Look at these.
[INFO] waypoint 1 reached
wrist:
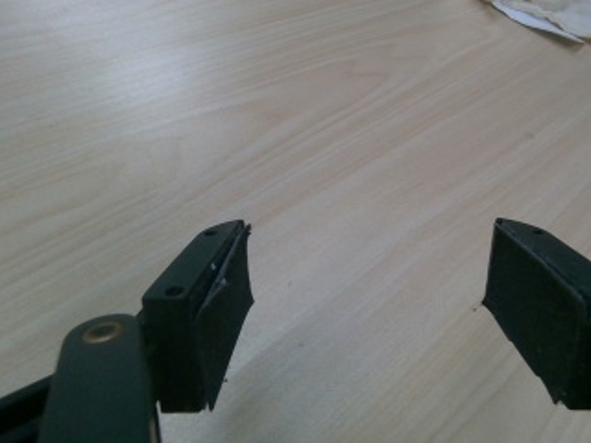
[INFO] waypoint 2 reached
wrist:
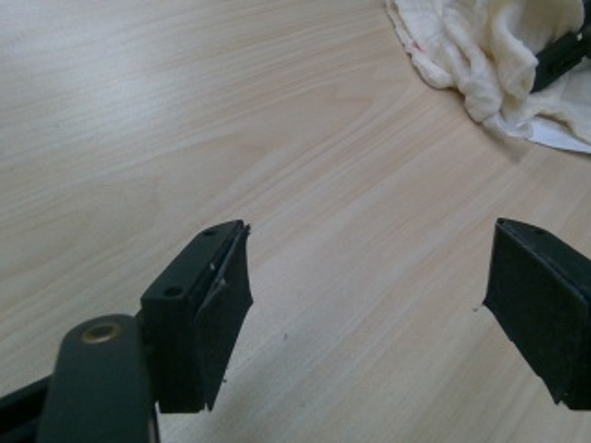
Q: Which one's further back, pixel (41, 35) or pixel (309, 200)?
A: Pixel (41, 35)
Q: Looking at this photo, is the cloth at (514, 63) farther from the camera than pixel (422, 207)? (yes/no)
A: Yes
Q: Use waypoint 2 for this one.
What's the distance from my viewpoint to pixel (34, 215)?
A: 169 mm
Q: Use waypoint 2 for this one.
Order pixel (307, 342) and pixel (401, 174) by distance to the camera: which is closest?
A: Pixel (307, 342)
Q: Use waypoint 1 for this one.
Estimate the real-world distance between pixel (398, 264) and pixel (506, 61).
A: 199 mm
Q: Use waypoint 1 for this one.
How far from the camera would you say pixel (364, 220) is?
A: 183 mm
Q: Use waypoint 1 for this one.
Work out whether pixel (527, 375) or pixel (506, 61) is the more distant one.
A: Pixel (506, 61)
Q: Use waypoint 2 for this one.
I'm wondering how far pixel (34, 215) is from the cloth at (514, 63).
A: 261 mm
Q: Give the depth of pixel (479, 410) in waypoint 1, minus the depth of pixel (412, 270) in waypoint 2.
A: -36 mm
